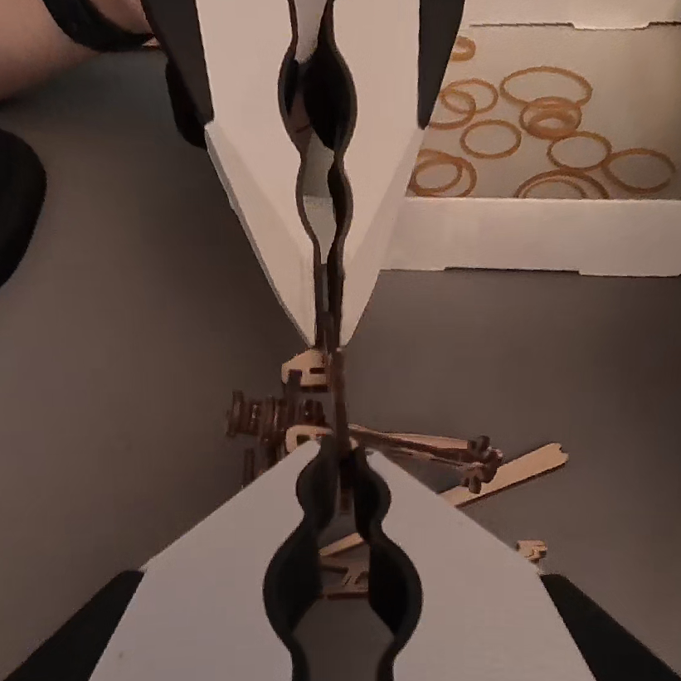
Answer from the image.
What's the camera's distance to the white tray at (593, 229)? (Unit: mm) 263
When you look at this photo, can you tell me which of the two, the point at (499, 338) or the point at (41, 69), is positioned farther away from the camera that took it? point at (41, 69)
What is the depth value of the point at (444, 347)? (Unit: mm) 261
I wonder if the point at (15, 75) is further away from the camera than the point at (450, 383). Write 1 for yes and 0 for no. 1
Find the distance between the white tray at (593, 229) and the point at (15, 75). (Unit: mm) 281
